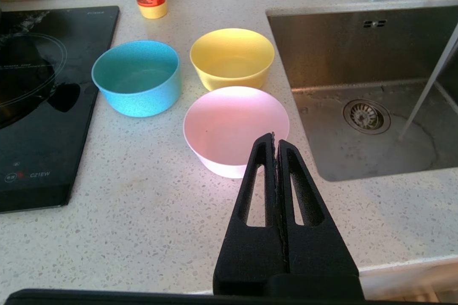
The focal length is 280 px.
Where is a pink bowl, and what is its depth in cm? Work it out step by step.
Location: (235, 113)
Edge pixels: (198, 157), (269, 94)
Span in the image = √((269 − 198)² + (157 − 94)²) = 95 px
Actual span ≈ 11.7 cm
Distance = focal length × actual span / span in the image = 280 × 11.7 / 95 = 34.5 cm
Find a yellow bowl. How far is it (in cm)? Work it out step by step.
Location: (233, 52)
Edge pixels: (191, 60), (274, 57)
Span in the image = √((274 − 191)² + (60 − 57)²) = 83 px
Actual span ≈ 12.0 cm
Distance = focal length × actual span / span in the image = 280 × 12.0 / 83 = 40.5 cm
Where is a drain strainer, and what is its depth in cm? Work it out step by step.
Location: (367, 115)
Edge pixels: (345, 105), (388, 127)
Span in the image = √((388 − 345)² + (127 − 105)²) = 48 px
Actual span ≈ 11.9 cm
Distance = focal length × actual span / span in the image = 280 × 11.9 / 48 = 69.4 cm
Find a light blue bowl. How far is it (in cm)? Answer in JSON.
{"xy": [135, 72], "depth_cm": 41.9}
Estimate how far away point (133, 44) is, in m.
0.40
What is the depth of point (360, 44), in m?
0.67
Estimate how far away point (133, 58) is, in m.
0.41
